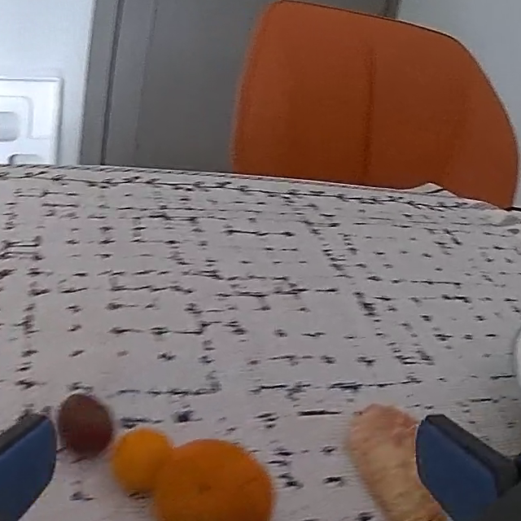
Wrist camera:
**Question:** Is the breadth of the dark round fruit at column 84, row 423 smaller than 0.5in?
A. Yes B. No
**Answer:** B

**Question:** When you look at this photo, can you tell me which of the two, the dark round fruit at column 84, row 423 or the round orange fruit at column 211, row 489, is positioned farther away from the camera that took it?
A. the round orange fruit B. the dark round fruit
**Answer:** B

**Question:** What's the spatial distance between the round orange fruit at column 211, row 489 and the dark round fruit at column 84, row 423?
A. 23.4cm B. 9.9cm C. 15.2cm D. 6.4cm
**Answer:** D

